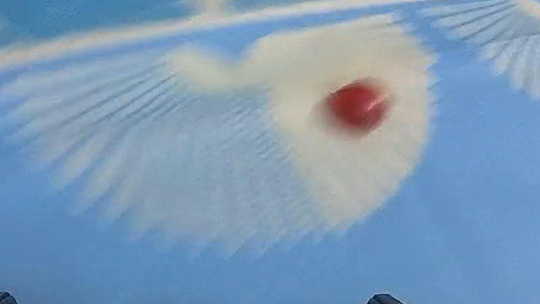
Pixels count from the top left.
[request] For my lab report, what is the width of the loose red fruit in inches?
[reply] Something like 1.5 inches.
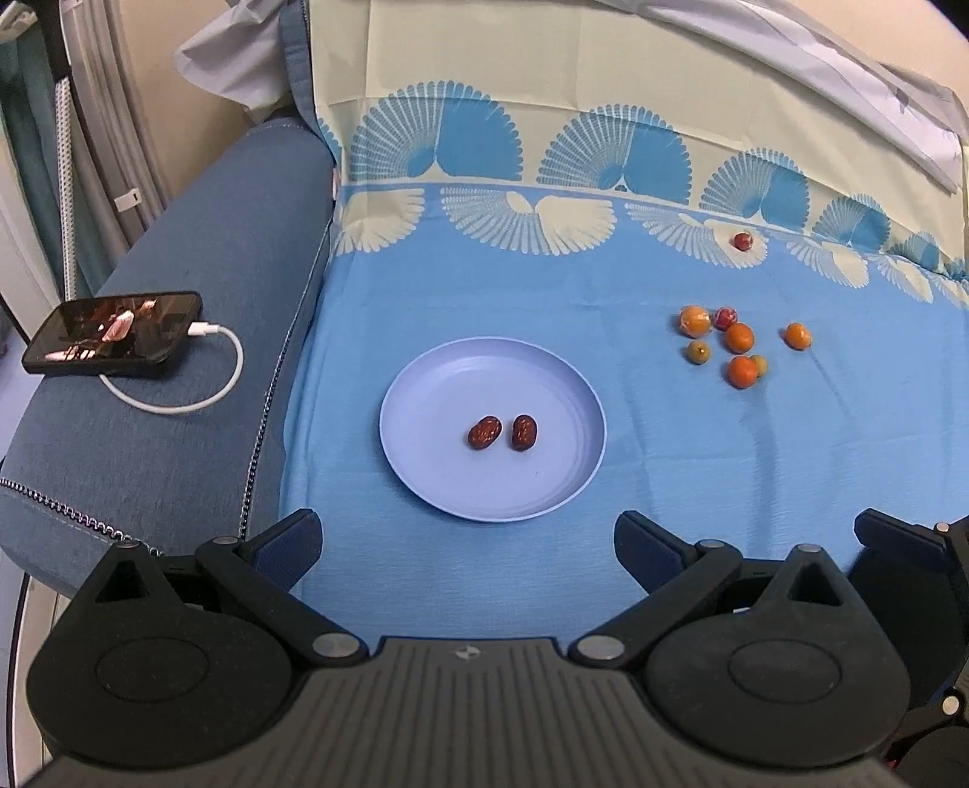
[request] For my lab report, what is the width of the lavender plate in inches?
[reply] Something like 7.9 inches.
